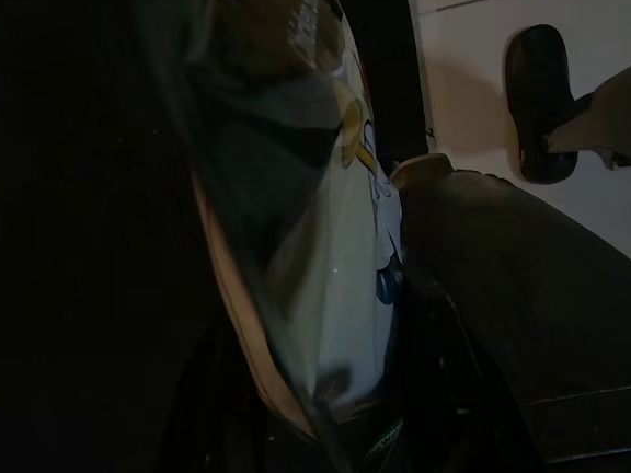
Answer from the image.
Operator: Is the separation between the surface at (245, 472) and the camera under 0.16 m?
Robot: Yes.
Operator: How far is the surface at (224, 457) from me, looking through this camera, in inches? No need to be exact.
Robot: Roughly 3 in.
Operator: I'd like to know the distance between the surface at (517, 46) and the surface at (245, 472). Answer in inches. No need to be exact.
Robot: Roughly 22 in.
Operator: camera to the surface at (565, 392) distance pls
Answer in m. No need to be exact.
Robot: Roughly 0.09 m.
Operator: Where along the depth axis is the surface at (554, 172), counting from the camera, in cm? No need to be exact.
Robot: Roughly 53 cm.
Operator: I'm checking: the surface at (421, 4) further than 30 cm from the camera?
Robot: Yes.
